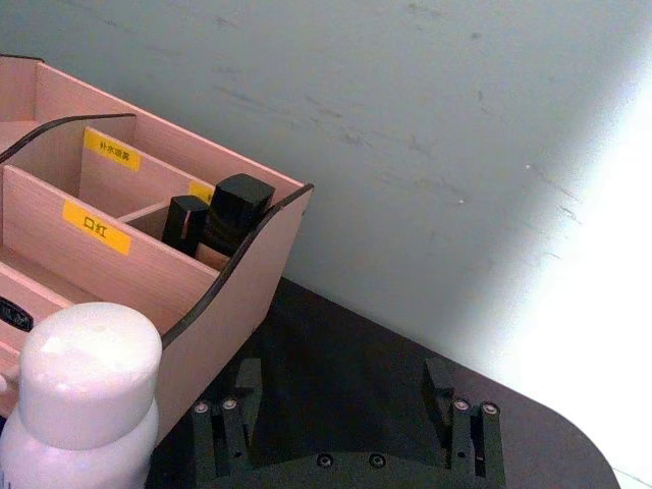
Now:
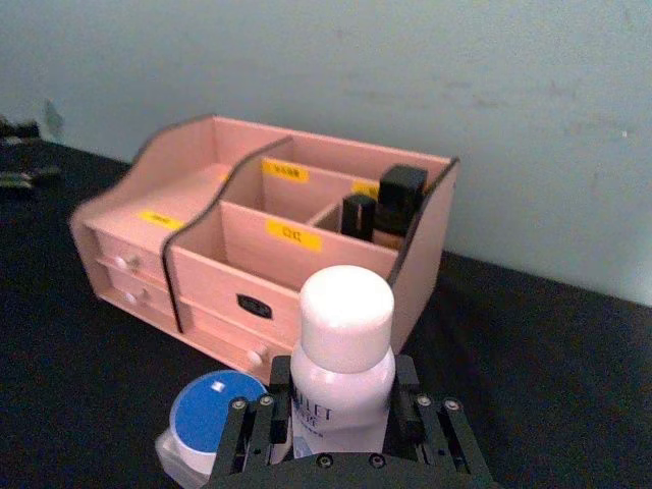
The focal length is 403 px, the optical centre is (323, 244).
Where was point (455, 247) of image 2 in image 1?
[295, 274]
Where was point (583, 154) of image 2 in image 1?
[426, 211]
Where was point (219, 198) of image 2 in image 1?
[6, 160]
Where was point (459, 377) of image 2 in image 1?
[267, 422]
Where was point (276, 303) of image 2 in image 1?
[40, 311]
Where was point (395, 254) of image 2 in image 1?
[216, 275]
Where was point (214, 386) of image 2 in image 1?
out of view
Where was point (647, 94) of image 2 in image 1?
[483, 170]
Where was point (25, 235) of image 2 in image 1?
out of view
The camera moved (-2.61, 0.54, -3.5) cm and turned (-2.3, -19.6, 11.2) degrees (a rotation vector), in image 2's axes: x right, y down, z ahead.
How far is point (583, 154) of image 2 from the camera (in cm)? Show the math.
Same point in image 1: (426, 211)
Lens distortion: small
Corrected for the turn = (426, 211) rotated by (2.3, 19.6, -11.2) degrees = (582, 150)
Disparity in y = 150 - 154 = -4 px, too small to triangulate
Estimated depth ≈ 36.8 cm
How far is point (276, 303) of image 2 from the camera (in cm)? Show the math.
Same point in image 1: (40, 311)
Lens distortion: small
Corrected for the turn = (40, 311) rotated by (2.3, 19.6, -11.2) degrees = (225, 319)
Disparity in x = 225 - 276 = -51 px
Pixels from centre = 225 - 323 = -98 px
Depth = (focal length × move right - pixels from centre × move ahead) / disparity = (403 × (-2.61) - (-98) × (-3.5)) / (-51) = (-1051.83 - 343) / (-51) = -1394.83 / (-51) = 27.3 cm
